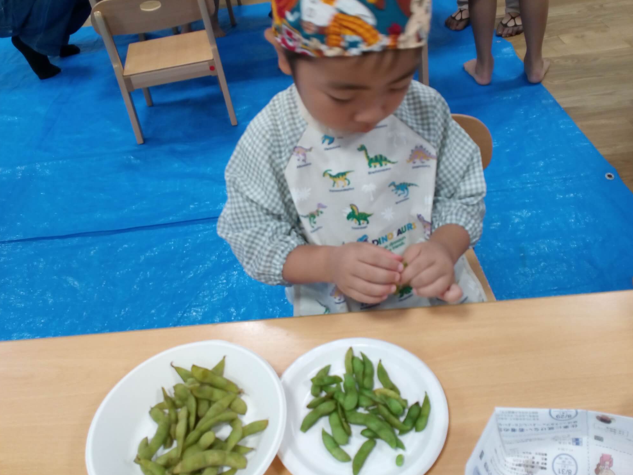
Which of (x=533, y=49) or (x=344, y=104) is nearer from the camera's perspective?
(x=344, y=104)

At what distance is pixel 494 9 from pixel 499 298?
169 cm

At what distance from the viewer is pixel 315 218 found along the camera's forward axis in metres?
0.94

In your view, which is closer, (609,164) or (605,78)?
(609,164)

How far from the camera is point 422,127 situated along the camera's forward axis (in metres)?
0.92

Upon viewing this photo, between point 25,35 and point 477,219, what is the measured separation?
359cm

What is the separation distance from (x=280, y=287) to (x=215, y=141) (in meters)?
1.12

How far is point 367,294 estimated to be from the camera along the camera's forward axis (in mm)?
750

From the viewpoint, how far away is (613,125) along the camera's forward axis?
2.26 m

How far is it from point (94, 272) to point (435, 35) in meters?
2.52

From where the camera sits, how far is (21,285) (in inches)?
77.8

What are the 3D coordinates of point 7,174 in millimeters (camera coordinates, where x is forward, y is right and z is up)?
(2580, -1667, 342)

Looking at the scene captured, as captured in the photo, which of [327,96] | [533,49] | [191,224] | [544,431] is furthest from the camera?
[533,49]

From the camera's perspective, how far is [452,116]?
1.03m

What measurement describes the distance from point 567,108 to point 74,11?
11.2 feet

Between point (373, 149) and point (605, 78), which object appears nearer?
point (373, 149)

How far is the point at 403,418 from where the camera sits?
64 cm

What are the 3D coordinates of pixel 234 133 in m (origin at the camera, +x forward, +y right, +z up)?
(2.63, -0.45, 0.57)

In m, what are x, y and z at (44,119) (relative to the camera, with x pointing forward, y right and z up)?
(2.96, -1.69, 0.73)

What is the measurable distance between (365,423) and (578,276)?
1.38 meters

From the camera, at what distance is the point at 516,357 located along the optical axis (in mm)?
678

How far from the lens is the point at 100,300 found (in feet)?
6.17

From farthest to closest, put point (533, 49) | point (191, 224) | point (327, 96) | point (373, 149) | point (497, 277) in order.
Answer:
point (533, 49), point (191, 224), point (497, 277), point (373, 149), point (327, 96)
